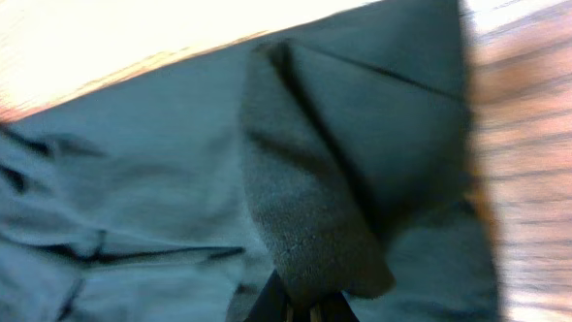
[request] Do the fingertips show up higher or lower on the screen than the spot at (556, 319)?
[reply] higher
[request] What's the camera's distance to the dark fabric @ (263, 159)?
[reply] roughly 12.7 centimetres
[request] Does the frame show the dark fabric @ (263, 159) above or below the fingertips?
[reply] above
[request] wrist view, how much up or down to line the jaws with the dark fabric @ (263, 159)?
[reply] up 1.8 centimetres
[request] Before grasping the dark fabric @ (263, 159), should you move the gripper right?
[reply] nope
